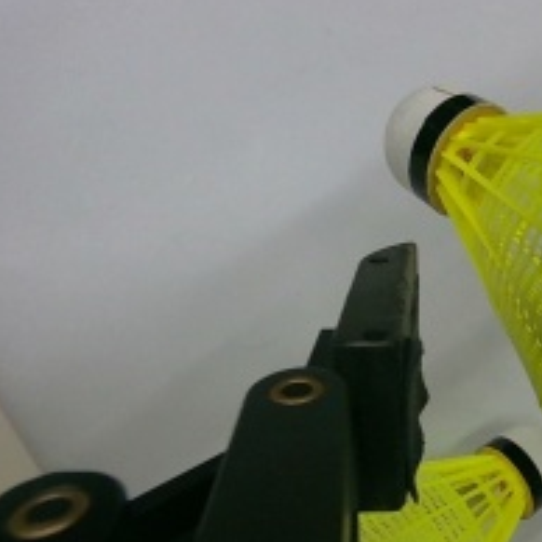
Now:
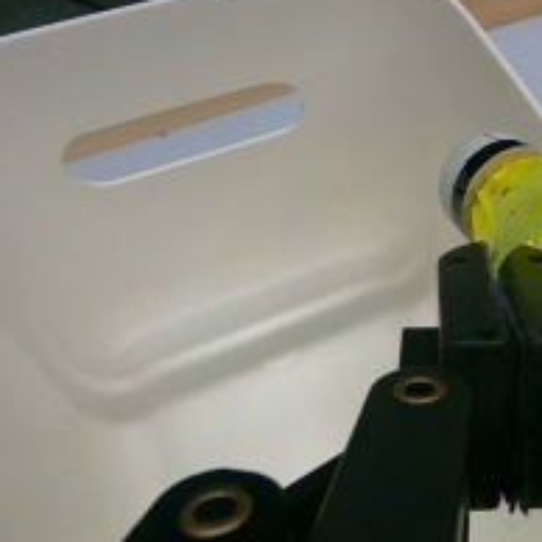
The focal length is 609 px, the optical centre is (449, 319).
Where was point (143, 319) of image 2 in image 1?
out of view
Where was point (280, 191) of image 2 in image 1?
out of view
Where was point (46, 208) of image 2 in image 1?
out of view
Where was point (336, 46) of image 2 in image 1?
out of view
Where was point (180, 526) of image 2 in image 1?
on the gripper
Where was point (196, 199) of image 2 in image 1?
out of view
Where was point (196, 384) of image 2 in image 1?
out of view
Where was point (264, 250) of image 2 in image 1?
out of view
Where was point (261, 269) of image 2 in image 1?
out of view
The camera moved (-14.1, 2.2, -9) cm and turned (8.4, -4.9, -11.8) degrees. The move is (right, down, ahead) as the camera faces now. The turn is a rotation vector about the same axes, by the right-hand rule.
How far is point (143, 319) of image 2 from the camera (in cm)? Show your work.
Same point in image 1: out of view, so can't triangulate
Estimated depth ≈ 27.1 cm
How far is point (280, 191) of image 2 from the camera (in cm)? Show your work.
Same point in image 1: out of view, so can't triangulate
Estimated depth ≈ 25.4 cm
